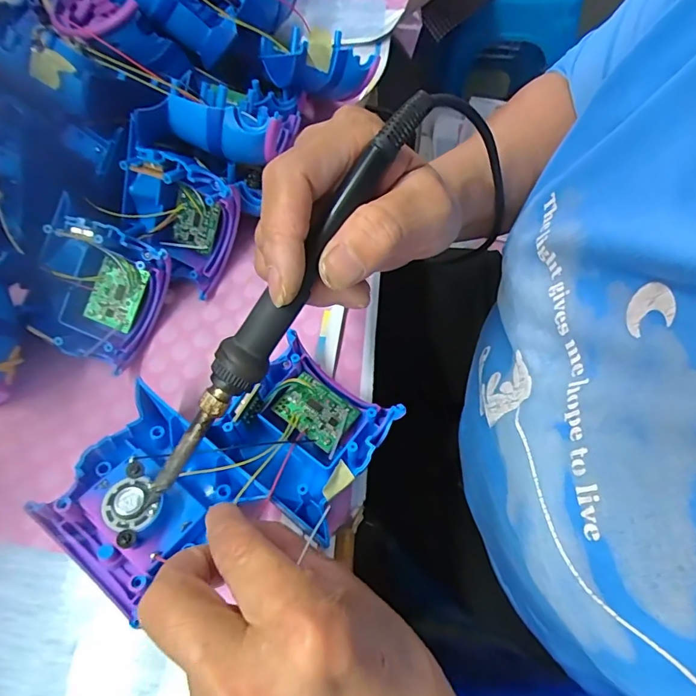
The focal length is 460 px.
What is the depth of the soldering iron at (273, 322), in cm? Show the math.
Edge pixels: (496, 145), (147, 497)
Real size across the view ~ 21.1 cm
Size in pixels = sqrt((496 - 147)**2 + (497 - 145)**2) = 496 px
Distance = focal length * real size / size in pixels = 460 * 21.1 / 496 = 19.6 cm
